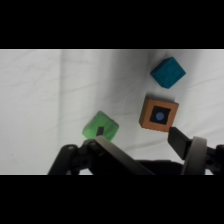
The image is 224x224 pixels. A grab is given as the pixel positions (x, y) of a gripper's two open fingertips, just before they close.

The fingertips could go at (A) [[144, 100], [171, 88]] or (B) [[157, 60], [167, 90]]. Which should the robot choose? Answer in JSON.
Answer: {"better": "B", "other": "slips"}

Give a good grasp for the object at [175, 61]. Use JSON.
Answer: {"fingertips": [[153, 64], [175, 84]]}

